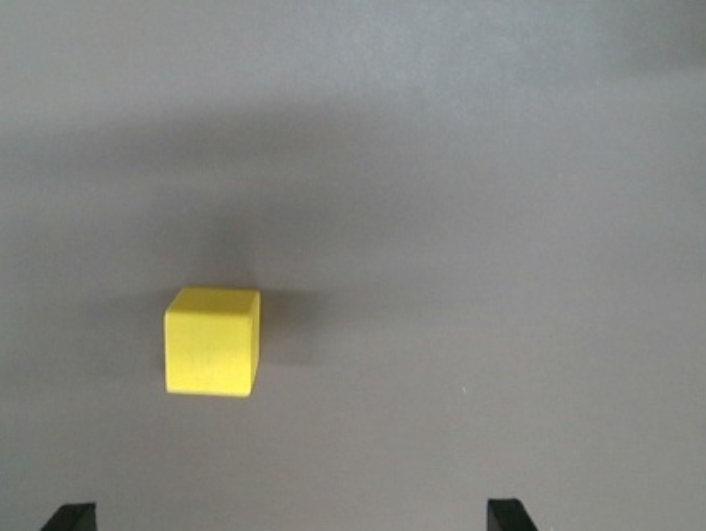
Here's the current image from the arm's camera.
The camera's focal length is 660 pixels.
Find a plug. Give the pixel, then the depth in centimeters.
Plug not visible
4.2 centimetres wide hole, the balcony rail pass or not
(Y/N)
Not in frame
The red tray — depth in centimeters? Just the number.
Not in this picture
